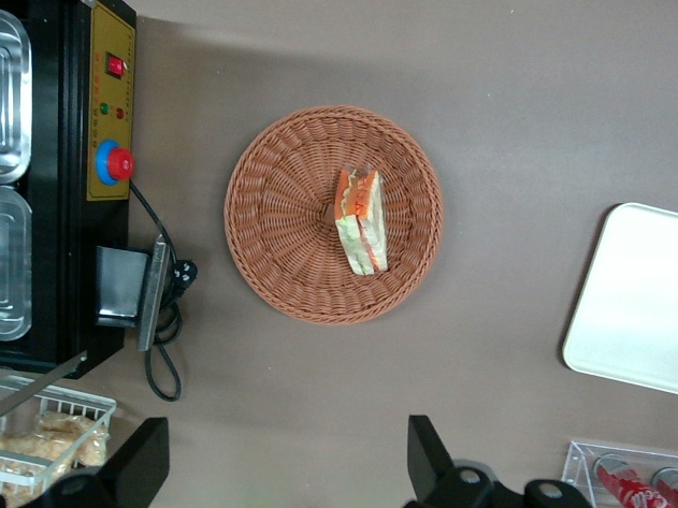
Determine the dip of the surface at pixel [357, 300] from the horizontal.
47 degrees

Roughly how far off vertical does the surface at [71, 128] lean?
59 degrees

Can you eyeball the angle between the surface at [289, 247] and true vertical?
87 degrees

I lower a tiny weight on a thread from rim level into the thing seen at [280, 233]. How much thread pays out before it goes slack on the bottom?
4.2 cm

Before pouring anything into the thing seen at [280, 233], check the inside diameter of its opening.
27.5 cm

